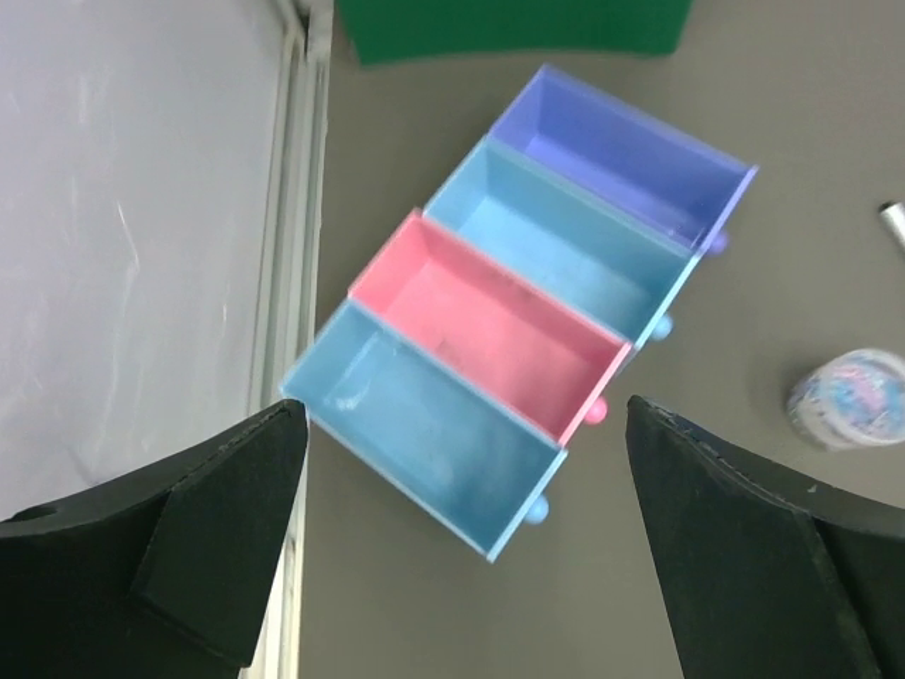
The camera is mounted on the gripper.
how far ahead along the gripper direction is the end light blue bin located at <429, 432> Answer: Something like 0.124 m.
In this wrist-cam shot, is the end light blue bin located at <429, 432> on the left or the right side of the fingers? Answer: Left.
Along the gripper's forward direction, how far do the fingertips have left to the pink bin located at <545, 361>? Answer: 0.167 m.
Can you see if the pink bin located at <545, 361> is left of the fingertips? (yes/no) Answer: no
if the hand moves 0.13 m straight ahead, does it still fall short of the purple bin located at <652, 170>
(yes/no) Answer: yes
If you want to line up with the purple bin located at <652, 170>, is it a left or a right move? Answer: That's right.
